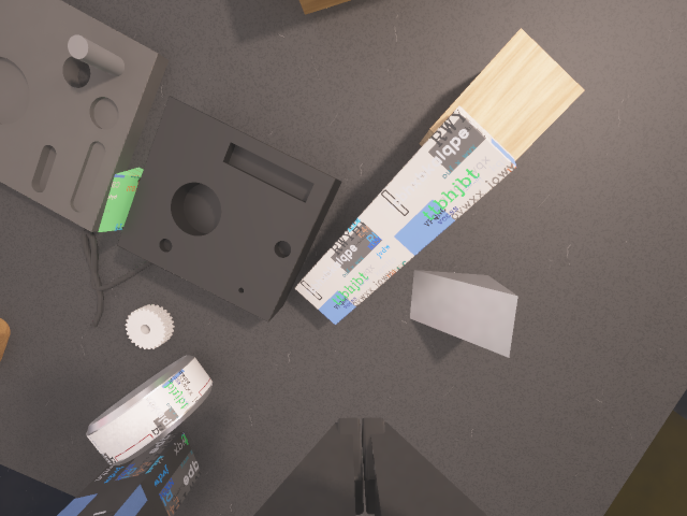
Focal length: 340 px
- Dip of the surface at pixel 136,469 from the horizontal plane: 90°
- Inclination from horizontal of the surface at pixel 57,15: 0°
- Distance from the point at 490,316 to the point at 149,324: 27.1cm
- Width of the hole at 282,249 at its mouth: 1.2cm
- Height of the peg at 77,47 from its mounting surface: 3.3cm
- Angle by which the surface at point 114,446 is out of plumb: 86°
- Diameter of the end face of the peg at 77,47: 1.5cm
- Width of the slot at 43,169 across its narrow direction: 1.2cm
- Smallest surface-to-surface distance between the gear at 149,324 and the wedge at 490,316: 20.6cm
